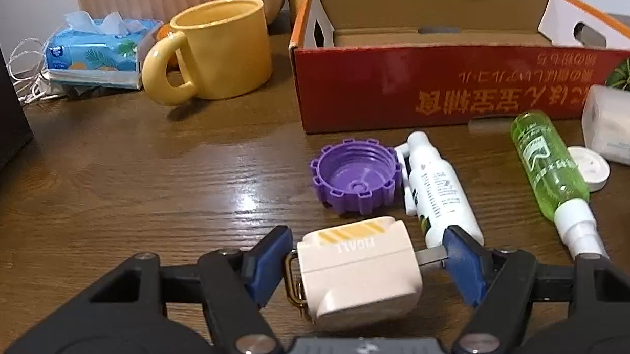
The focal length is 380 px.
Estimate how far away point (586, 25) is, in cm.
38.6
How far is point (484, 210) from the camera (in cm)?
22.4
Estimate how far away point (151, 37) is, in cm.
38.8
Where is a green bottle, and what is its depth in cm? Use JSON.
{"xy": [559, 186], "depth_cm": 20.0}
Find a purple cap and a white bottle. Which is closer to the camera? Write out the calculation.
Purple cap: at (357, 175), depth ≈ 23.8 cm
White bottle: at (442, 205), depth ≈ 19.1 cm
Comparison: 19.1 < 23.8
Closer: white bottle
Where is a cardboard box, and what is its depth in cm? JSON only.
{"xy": [414, 55], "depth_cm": 25.7}
